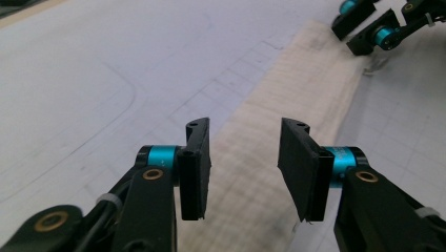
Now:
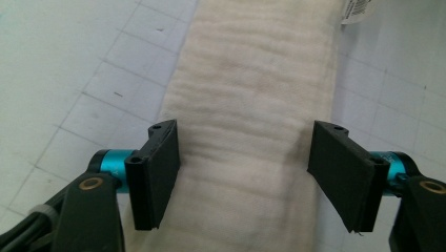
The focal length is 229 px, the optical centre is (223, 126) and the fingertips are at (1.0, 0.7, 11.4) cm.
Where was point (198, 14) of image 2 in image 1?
[280, 55]
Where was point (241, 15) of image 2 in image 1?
[304, 58]
